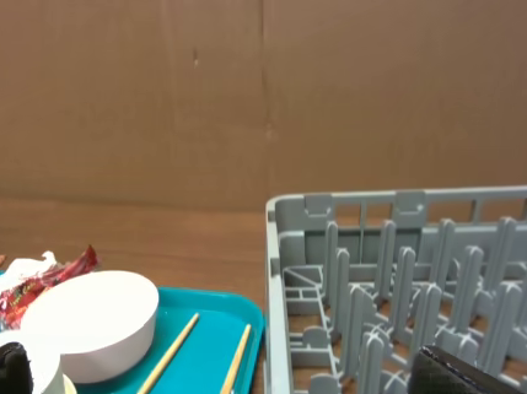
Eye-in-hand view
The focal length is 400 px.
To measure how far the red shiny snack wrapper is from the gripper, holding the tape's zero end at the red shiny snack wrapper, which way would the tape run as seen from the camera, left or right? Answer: right
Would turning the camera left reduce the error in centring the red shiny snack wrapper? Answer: yes
